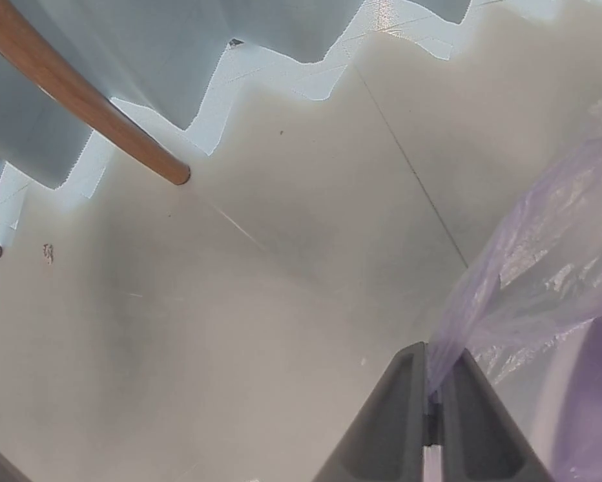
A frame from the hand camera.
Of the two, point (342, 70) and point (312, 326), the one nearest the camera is point (312, 326).
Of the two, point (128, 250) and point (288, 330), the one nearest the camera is point (288, 330).
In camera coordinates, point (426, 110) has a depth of 37 centimetres.
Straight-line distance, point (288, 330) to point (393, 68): 35 centimetres.
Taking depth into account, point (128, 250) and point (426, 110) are 40 centimetres apart.
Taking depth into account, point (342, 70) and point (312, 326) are 32 centimetres apart.
